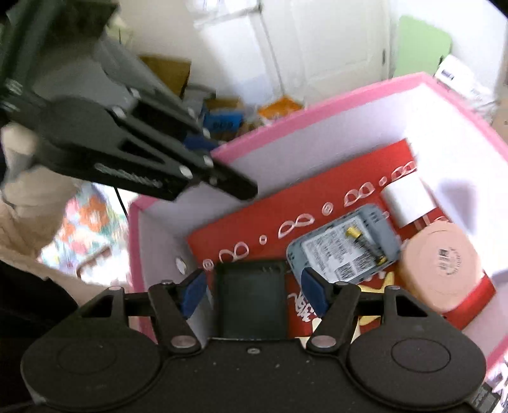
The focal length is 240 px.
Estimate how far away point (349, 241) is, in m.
0.187
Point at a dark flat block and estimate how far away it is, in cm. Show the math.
Pixel: (252, 299)
Endpoints: (213, 300), (288, 300)
Apparent span = 288 - 213 = 75 px
Actual span ~ 6.2 cm
Depth = focal length * actual span / apparent span = 240 * 6.2 / 75 = 19.8 cm
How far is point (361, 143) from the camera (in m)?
0.198
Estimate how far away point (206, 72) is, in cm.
96.5
